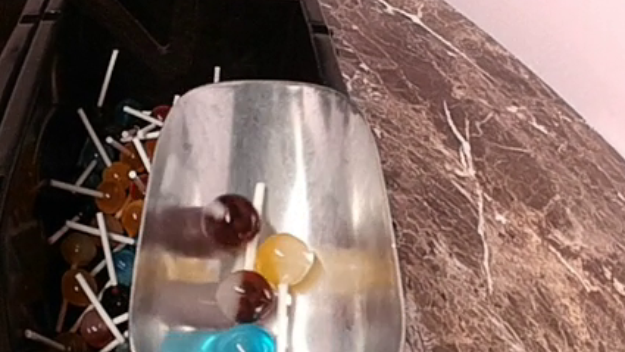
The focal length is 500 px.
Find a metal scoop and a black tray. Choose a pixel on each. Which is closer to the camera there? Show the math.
Metal scoop: at (291, 137), depth ≈ 13.7 cm
Black tray: at (265, 34), depth ≈ 22.6 cm
Comparison: 13.7 < 22.6
Closer to the camera: metal scoop
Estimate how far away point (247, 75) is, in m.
0.240
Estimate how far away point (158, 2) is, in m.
0.211
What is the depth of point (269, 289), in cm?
11.5
